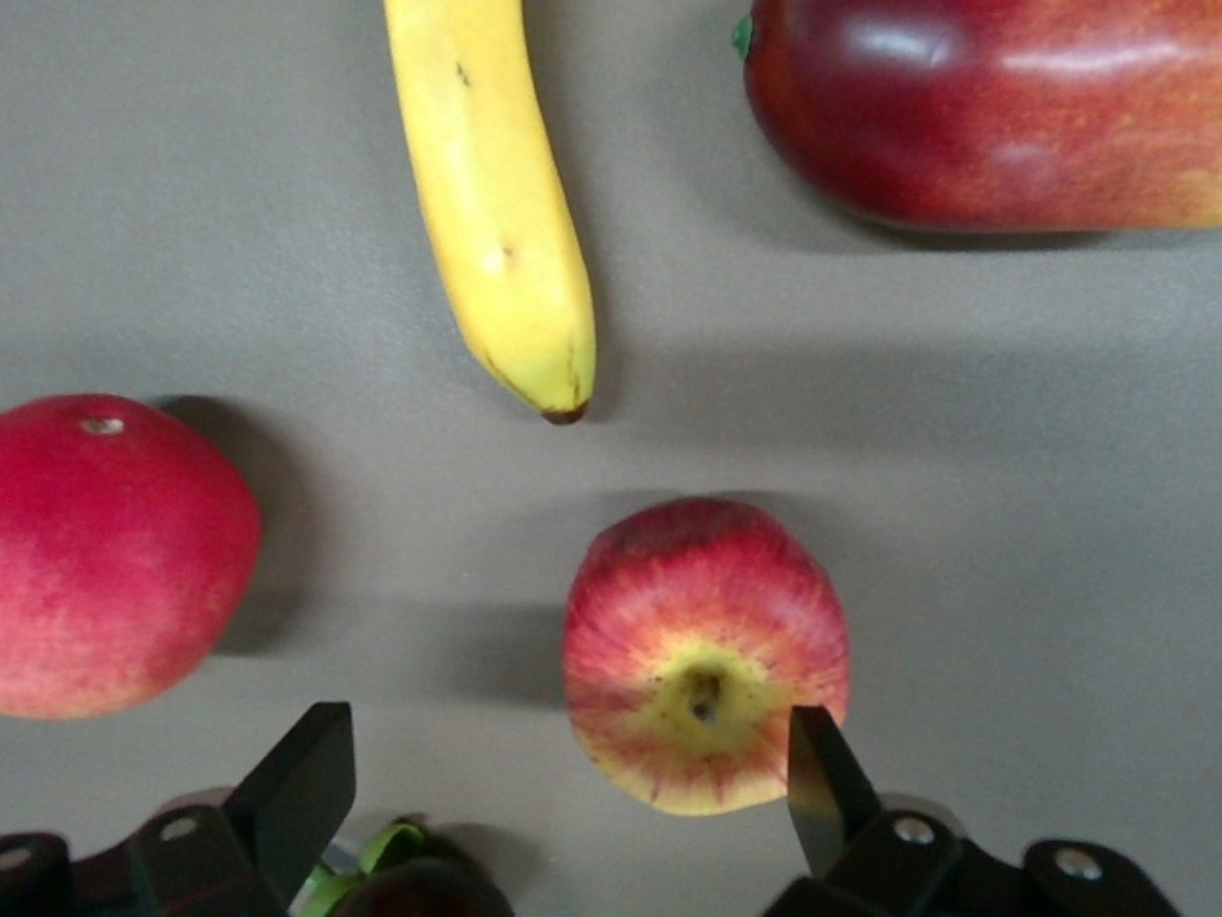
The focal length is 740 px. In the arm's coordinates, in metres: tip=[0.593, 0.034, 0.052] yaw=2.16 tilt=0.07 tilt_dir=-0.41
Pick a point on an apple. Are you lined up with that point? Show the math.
Apple: pixel (707, 652)
Going straight down, the gripper lands at: (570, 746)
Offset right in the picture ≈ 0.031 m
Offset up in the picture ≈ 0.023 m
Picture right, in the arm's axes = (cos(yaw), sin(yaw)) = (cos(2.16), sin(2.16)) = (-0.556, 0.831)
Picture up, in the arm's axes = (-sin(yaw), cos(yaw)) = (-0.831, -0.556)
Move = offset right × picture right + offset up × picture up = 0.031 × (-0.556, 0.831) + 0.023 × (-0.831, -0.556) = (-0.036, 0.013) m
New position = tip + move = (0.593, 0.034) + (-0.036, 0.013) = (0.557, 0.047) m
Length of the move = √((-0.036)² + 0.013²) = 0.038 m
Lined up (within 0.02 m)? 0.038 ≥ 0.02, so no
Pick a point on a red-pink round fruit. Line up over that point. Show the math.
Red-pink round fruit: pixel (115, 554)
Going straight down, the gripper lands at: (570, 746)
Offset right in the picture ≈ -0.099 m
Offset up in the picture ≈ 0.044 m
Picture right, in the arm's axes = (cos(yaw), sin(yaw)) = (cos(2.16), sin(2.16)) = (-0.556, 0.831)
Picture up, in the arm's axes = (-sin(yaw), cos(yaw)) = (-0.831, -0.556)
Move = offset right × picture right + offset up × picture up = -0.099 × (-0.556, 0.831) + 0.044 × (-0.831, -0.556) = (0.018, -0.107) m
New position = tip + move = (0.593, 0.034) + (0.018, -0.107) = (0.611, -0.073) m
Length of the move = √(0.018² + (-0.107)²) = 0.109 m
Lined up before moving (within 0.02 m)? 0.109 ≥ 0.02, so no
